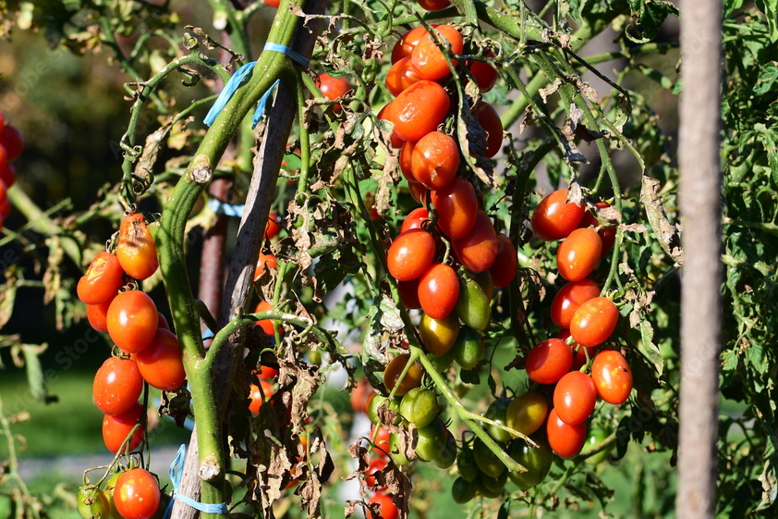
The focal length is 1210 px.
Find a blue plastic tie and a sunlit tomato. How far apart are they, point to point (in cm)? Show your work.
Blue plastic tie: at (244, 79), depth ≈ 84.0 cm
Sunlit tomato: at (137, 248), depth ≈ 79.5 cm
Gap in the image plane ≈ 13.5 cm
Depth gap = 84.0 - 79.5 = 4.5 cm
Distance = √(gap in the image plane² + depth gap²) = √(13.5² + 4.5²) = 14.2 cm
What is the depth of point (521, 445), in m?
0.888
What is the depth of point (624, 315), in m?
0.827
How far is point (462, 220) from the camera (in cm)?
79.9
